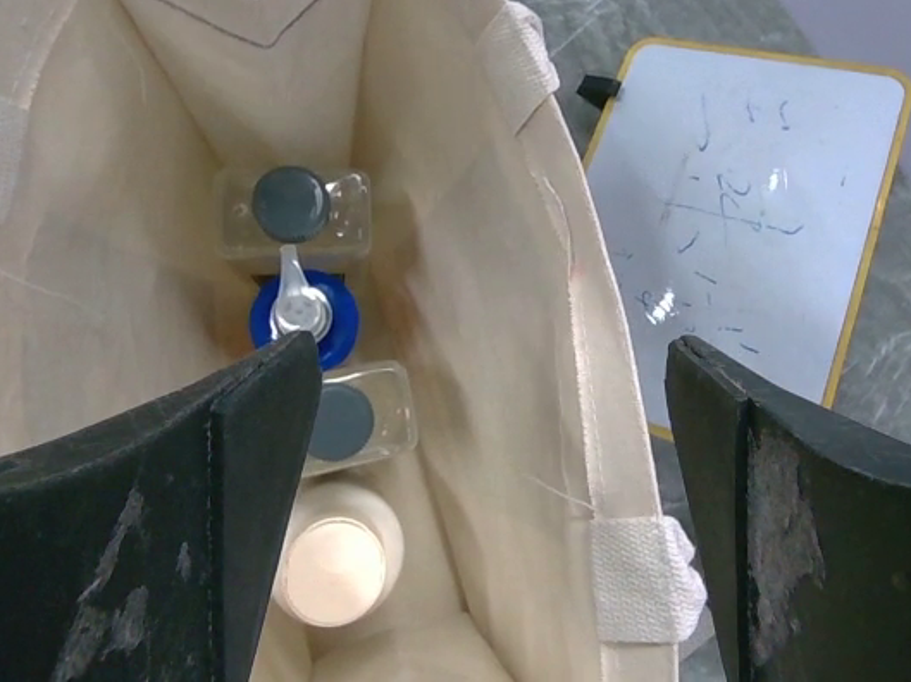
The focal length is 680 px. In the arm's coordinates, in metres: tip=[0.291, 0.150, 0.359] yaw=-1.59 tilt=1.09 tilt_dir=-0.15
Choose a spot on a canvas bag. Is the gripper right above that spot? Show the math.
Canvas bag: pixel (121, 74)
Where the gripper would land: (396, 380)
Gap right in the picture ≈ -0.127 m
Gap up in the picture ≈ 0.112 m
Picture right, in the arm's axes = (cos(yaw), sin(yaw)) = (cos(-1.59), sin(-1.59)) = (-0.019, -1.000)
Picture up, in the arm's axes = (-sin(yaw), cos(yaw)) = (1.000, -0.019)
Move = gap right × picture right + gap up × picture up = -0.127 × (-0.019, -1.000) + 0.112 × (1.000, -0.019) = (0.114, 0.125) m
Target = tip + move = (0.291, 0.150) + (0.114, 0.125) = (0.405, 0.275) m
Length of the move = √(0.114² + 0.125²) = 0.169 m
Lined up (within 0.02 m)? 0.169 ≥ 0.02, so no
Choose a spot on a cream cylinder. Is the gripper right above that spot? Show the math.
Cream cylinder: pixel (340, 569)
Where the gripper would land: (396, 380)
Gap right in the picture ≈ -0.033 m
Gap up in the picture ≈ -0.090 m
Picture right, in the arm's axes = (cos(yaw), sin(yaw)) = (cos(-1.59), sin(-1.59)) = (-0.019, -1.000)
Picture up, in the arm's axes = (-sin(yaw), cos(yaw)) = (1.000, -0.019)
Move = gap right × picture right + gap up × picture up = -0.033 × (-0.019, -1.000) + (-0.090) × (1.000, -0.019) = (-0.089, 0.035) m
Target = tip + move = (0.291, 0.150) + (-0.089, 0.035) = (0.202, 0.185) m
Length of the move = √((-0.089)² + 0.035²) = 0.096 m
Lined up (within 0.02 m)? 0.096 ≥ 0.02, so no
